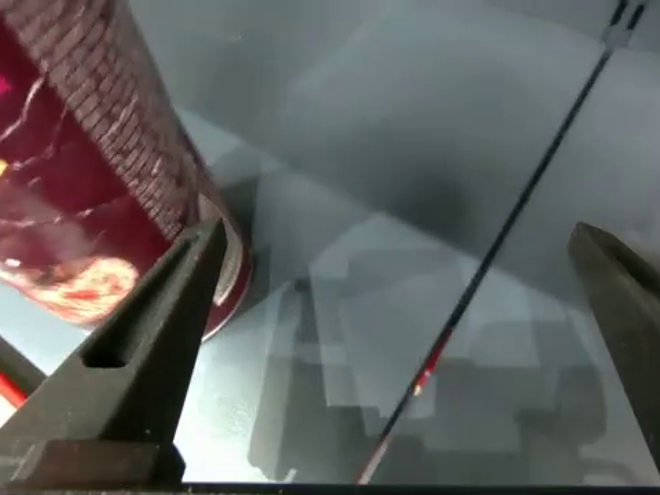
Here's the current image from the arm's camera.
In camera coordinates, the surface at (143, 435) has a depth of 79 mm.
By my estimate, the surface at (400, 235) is 176 mm from the camera.
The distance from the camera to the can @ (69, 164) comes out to 97 mm.
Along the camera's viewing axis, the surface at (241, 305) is 177 mm out.
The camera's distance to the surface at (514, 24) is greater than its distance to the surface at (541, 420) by 80 mm.
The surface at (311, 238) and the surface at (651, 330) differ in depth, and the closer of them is the surface at (651, 330).
